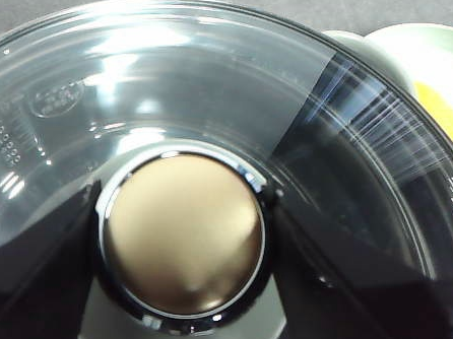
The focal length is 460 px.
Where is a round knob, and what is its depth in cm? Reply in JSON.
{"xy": [185, 228], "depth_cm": 10.8}
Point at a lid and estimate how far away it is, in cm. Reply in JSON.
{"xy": [96, 86], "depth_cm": 19.5}
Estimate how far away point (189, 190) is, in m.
0.111
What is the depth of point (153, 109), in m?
0.201
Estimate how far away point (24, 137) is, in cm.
19.3
